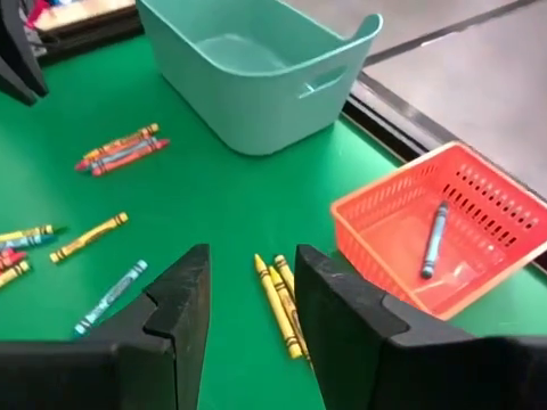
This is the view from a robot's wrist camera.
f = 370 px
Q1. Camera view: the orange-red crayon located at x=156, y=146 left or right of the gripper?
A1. left

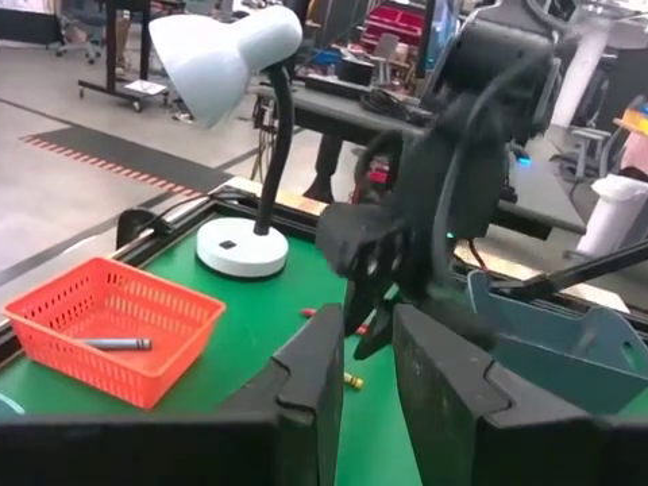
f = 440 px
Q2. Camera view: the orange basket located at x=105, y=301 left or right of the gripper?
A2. left

